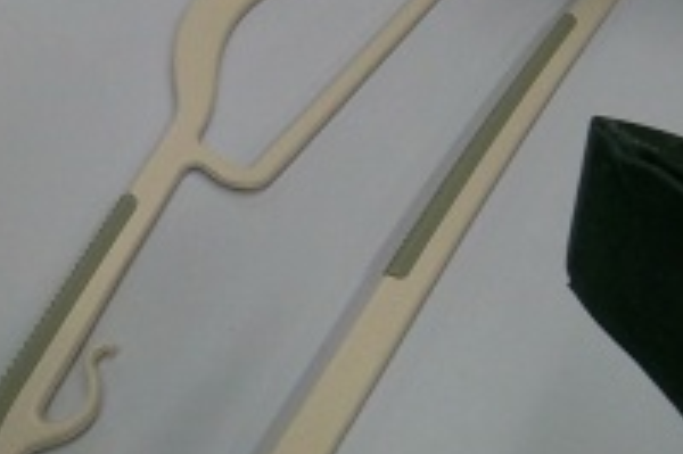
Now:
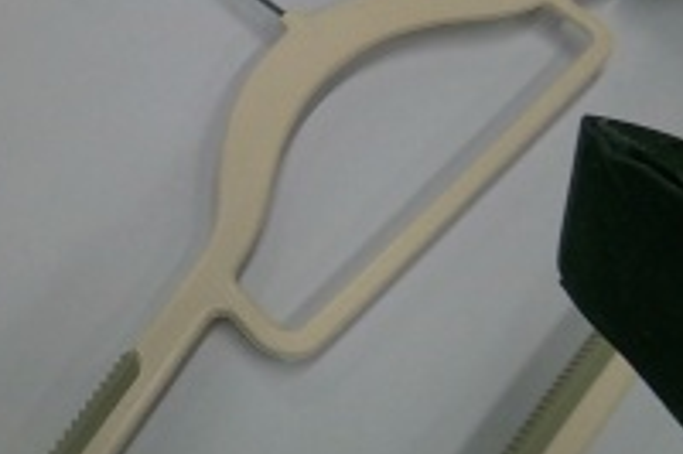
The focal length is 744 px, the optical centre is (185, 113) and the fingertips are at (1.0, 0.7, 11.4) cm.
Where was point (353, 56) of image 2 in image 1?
out of view
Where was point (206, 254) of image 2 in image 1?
[174, 126]
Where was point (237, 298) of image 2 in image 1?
[202, 153]
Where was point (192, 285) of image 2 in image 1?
[167, 147]
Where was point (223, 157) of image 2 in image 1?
[176, 66]
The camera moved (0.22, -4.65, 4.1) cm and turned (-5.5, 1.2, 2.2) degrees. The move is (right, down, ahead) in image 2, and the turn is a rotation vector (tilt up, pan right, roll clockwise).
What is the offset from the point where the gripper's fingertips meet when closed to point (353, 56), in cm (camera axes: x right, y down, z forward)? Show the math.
In image 1: out of view, so can't triangulate
Depth by eye: about 23.6 cm
Right of the camera = (x - centre x) * depth / focal length = (353 - 185) * 23.6 / 744 = 5.3 cm
Down from the camera = (y - centre y) * depth / focal length = (56 - 113) * 23.6 / 744 = -1.8 cm
From the fingertips = (right, down, depth) - fingertips = (5.3, -1.8, 23.6) - (1.0, 0.7, 11.4) = (4.3, -2.5, 12.2) cm
Would closing now pinch that exact spot? no
